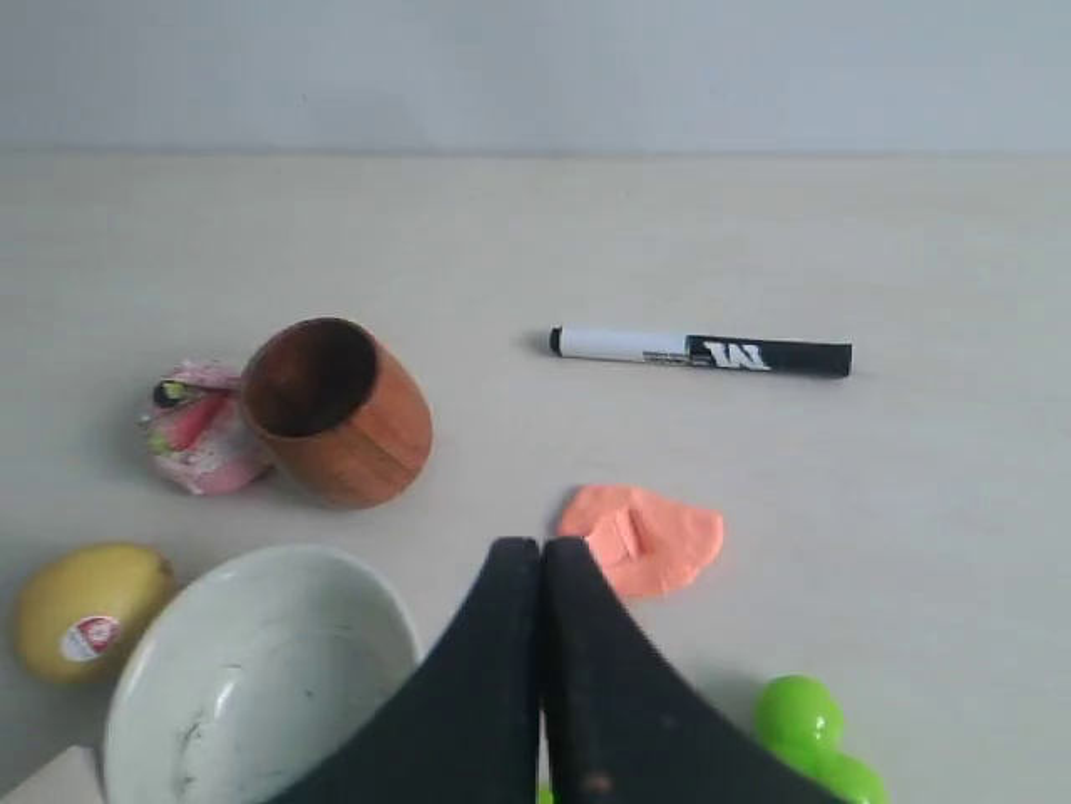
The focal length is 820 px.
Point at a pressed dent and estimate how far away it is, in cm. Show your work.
Pixel: (645, 536)
Opposite edges: (558, 520), (706, 566)
Span in pixels = sqrt((706 - 558)^2 + (566 - 520)^2) = 155 px
Real span: about 7.1 cm
Depth = focal length * real span / span in pixels = 820 * 7.1 / 155 = 37.6 cm
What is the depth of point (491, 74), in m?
0.470
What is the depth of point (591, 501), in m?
0.383
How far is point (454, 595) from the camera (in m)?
0.381
